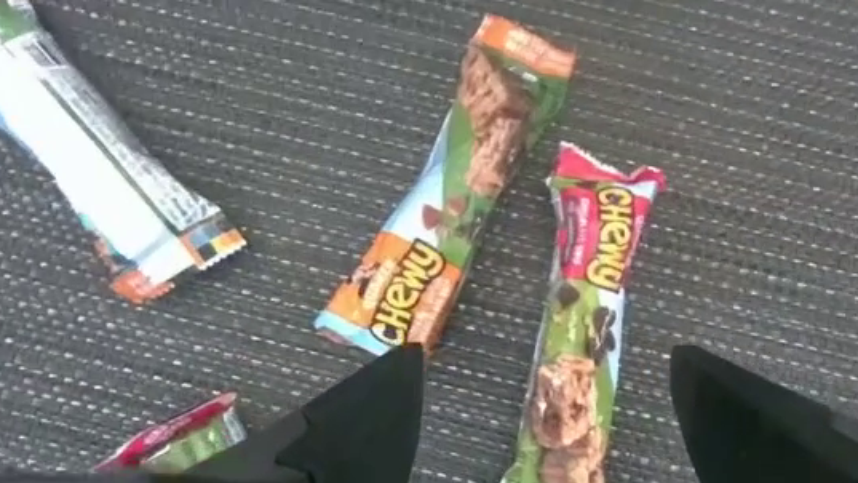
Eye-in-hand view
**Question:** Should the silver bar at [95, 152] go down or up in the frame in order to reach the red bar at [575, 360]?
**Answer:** Down.

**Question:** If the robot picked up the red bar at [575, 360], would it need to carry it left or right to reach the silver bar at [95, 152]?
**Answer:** Left.

